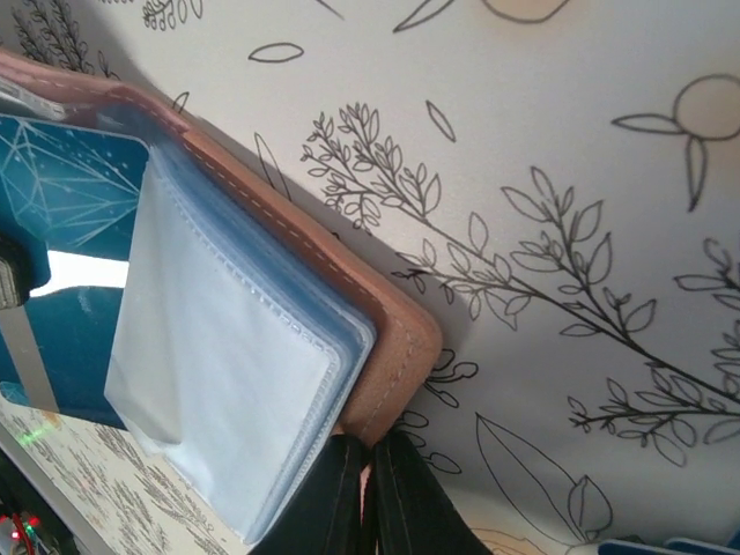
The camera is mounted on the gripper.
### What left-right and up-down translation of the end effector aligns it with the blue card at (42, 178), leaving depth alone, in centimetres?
6.7 centimeters left; 4.8 centimeters up

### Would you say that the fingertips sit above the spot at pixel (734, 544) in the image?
yes

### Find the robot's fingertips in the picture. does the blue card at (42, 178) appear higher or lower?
higher

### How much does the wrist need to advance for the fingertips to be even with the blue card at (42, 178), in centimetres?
roughly 2.4 centimeters

